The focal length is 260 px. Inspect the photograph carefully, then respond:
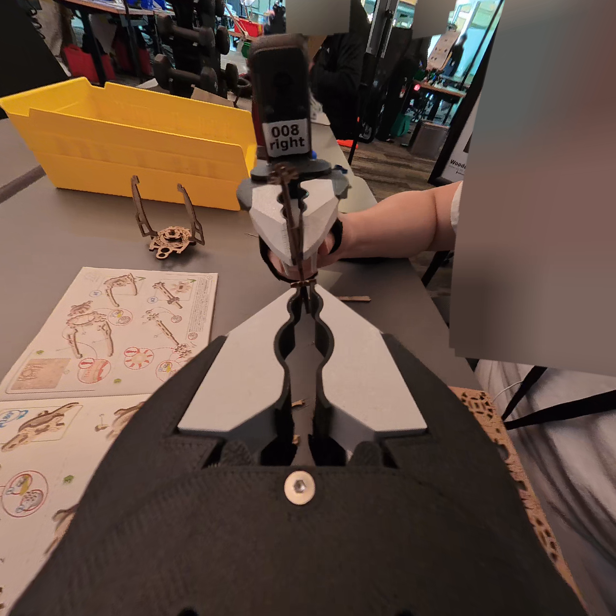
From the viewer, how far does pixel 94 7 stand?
98.89 inches

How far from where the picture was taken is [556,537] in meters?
0.194

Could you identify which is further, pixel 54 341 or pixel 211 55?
pixel 211 55

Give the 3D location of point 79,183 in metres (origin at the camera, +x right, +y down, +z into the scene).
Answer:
(-0.334, -0.182, 0.378)

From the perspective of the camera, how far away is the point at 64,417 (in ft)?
0.584

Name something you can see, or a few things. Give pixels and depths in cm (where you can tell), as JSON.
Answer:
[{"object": "yellow bin", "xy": [133, 143], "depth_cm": 34.0}, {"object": "smaller gear", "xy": [302, 283], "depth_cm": 13.6}, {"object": "loose stick", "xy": [353, 299], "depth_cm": 33.2}, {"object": "thin wooden shaft", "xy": [292, 230], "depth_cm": 14.6}, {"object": "cut wooden sheet", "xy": [483, 416]}, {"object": "grey table", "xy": [66, 233], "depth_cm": 32.1}]

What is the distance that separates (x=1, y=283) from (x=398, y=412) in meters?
0.381

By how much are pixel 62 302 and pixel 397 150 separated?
4.354 metres

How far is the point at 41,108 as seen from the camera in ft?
1.177

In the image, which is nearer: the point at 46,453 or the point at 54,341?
the point at 46,453

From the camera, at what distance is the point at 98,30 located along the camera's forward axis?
298.6 cm

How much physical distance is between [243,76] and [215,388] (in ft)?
5.073

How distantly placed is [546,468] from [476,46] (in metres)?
6.432

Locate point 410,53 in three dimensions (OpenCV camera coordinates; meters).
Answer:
(0.980, -2.445, 2.479)

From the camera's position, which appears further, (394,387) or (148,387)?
(148,387)

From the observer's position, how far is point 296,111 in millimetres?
216

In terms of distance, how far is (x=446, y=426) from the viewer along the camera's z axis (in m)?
0.065

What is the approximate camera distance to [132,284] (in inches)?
11.23
